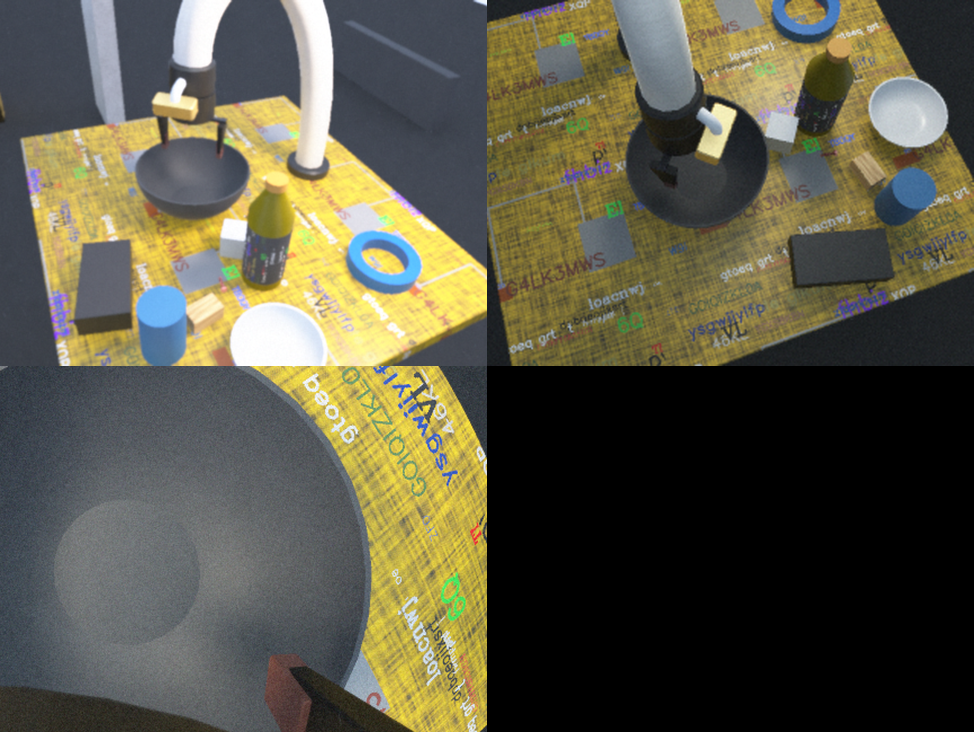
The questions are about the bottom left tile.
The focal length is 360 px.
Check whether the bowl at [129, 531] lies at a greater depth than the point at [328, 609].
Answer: Yes.
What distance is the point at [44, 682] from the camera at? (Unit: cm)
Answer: The depth is 16.3 centimeters.
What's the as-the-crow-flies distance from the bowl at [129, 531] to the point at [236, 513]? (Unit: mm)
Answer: Close to 57 millimeters.
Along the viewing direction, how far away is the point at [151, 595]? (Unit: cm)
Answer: 19.0 centimeters from the camera.
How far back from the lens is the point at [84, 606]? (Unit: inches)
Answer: Maybe 7.2 inches.
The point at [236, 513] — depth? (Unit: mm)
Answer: Depth: 183 millimeters.
